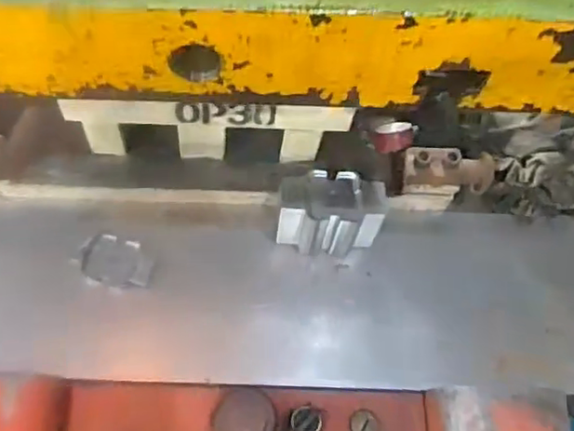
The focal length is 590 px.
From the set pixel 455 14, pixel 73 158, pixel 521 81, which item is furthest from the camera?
pixel 73 158

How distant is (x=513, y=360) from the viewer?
627mm

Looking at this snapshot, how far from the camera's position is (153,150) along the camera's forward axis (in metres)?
0.65

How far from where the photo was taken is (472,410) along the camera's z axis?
1.884ft

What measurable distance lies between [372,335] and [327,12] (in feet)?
1.33

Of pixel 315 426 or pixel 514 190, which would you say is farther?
pixel 514 190

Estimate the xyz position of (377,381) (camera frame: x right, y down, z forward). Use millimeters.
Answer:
(94, 175, 629)

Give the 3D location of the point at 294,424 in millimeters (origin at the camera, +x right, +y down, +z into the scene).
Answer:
(7, 202, 565)

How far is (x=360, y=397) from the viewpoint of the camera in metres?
0.60

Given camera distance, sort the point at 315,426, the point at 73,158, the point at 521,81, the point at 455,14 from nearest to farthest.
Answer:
1. the point at 455,14
2. the point at 521,81
3. the point at 315,426
4. the point at 73,158

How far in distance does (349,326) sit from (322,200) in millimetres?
145

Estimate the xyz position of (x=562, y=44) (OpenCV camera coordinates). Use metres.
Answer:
(0.145, -0.090, 0.342)

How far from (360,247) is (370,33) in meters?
0.35

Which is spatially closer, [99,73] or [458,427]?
[99,73]

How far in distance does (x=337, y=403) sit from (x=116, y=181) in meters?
0.33

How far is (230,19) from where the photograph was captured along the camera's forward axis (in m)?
0.32

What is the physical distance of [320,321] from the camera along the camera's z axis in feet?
2.10

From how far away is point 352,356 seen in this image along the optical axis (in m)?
0.64

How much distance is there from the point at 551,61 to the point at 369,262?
0.33 metres

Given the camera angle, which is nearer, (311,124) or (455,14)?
(455,14)

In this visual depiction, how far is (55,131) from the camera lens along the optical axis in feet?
2.07

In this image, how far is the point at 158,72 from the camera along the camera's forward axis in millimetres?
348

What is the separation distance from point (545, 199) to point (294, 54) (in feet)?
1.42
